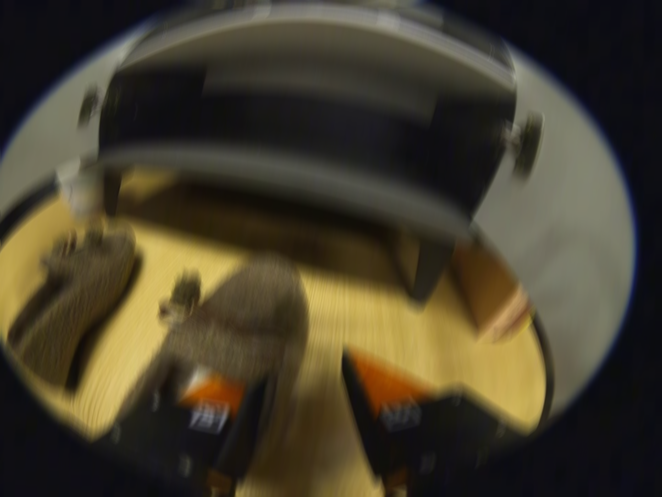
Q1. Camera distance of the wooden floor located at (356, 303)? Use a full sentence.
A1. The wooden floor located at (356, 303) sits 222 millimetres from the camera.

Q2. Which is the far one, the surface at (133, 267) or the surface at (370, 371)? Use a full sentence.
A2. Of the surface at (133, 267) and the surface at (370, 371), the one sitting further away is the surface at (133, 267).

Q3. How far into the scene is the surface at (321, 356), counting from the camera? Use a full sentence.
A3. The distance between the lens and the surface at (321, 356) is 165 millimetres.

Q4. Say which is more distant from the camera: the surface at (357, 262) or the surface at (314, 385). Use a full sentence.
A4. Of the pair the surface at (357, 262) and the surface at (314, 385), the one farther out is the surface at (357, 262).

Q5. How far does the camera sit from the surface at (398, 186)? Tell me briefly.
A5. The camera depth at the surface at (398, 186) is 218 millimetres.

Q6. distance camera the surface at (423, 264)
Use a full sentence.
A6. The camera is separated from the surface at (423, 264) by 227 millimetres.

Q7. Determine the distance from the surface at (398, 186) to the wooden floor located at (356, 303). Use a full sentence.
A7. The straight-line distance between the surface at (398, 186) and the wooden floor located at (356, 303) is 147 millimetres.

